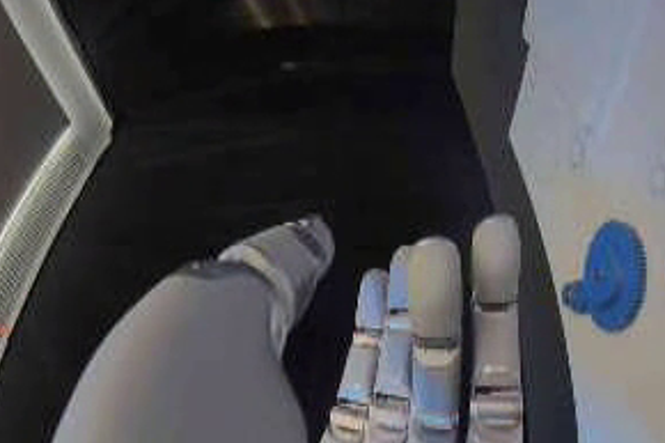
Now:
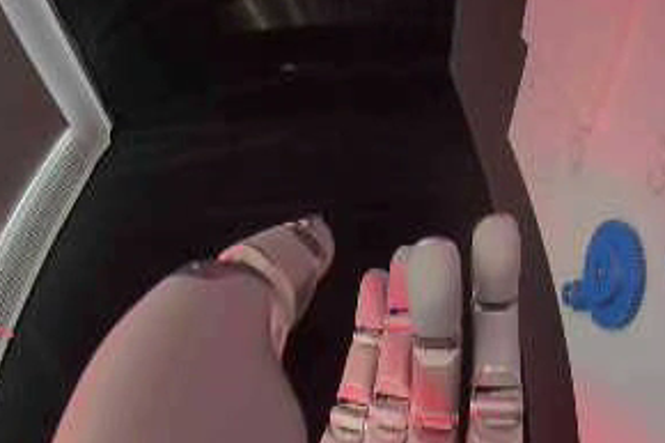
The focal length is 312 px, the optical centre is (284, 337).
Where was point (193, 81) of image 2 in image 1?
[194, 79]
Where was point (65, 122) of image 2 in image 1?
[66, 120]
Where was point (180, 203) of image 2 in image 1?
[180, 201]
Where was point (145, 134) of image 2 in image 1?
[146, 132]
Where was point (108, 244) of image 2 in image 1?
[109, 242]
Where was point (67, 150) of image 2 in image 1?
[68, 148]
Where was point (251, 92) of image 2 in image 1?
[251, 91]
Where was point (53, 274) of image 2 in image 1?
[54, 272]
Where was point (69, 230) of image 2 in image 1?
[70, 228]
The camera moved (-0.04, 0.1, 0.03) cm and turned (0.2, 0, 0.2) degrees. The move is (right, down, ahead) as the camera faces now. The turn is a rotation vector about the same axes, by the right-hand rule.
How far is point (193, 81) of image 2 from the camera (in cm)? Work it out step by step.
Match in image 1: (194, 79)
Lens distortion: too large to triangulate
Depth ≈ 119.5 cm
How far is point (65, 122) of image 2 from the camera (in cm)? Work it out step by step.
Match in image 1: (66, 120)
Lens distortion: too large to triangulate
Depth ≈ 119.6 cm
